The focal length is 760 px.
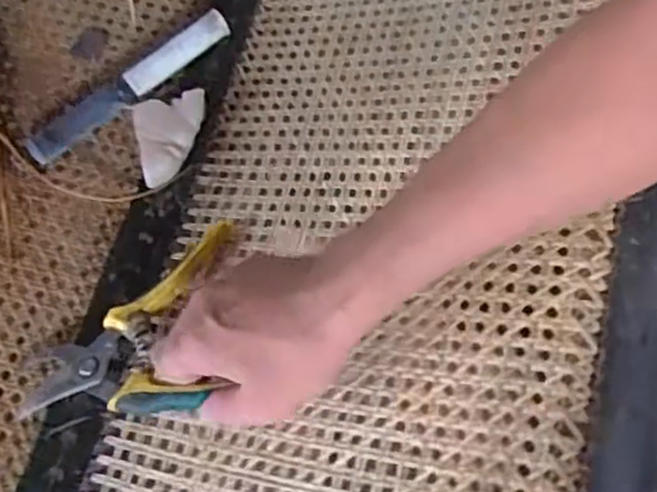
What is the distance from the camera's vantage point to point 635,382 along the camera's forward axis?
1.357ft

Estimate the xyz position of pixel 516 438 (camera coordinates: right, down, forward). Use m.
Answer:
(0.099, 0.102, 0.406)

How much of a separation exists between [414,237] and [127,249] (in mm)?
271

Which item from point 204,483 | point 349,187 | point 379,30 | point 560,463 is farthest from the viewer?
point 379,30

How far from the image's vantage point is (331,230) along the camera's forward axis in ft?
1.70

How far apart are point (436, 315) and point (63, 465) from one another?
0.27 metres

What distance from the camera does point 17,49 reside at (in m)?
0.62

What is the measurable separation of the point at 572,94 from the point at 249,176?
0.29 metres

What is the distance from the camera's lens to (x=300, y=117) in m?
0.58

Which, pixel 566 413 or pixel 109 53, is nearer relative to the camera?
pixel 566 413

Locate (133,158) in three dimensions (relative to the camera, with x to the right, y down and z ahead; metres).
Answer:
(-0.152, -0.068, 0.587)

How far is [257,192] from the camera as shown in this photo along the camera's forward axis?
1.833ft

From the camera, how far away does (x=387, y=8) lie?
59.5cm

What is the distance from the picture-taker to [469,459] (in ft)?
1.35

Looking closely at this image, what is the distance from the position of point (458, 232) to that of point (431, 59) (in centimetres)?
22.4

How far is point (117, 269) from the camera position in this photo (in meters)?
0.56

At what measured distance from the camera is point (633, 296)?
427 millimetres

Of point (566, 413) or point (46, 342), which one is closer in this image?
point (566, 413)

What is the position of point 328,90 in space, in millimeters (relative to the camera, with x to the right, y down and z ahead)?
(0, -119, 580)

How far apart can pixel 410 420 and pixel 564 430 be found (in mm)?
84

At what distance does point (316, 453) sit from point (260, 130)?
0.25 meters

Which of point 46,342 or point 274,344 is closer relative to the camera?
point 274,344

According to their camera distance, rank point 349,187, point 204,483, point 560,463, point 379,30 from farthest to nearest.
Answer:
point 379,30 > point 349,187 > point 204,483 > point 560,463
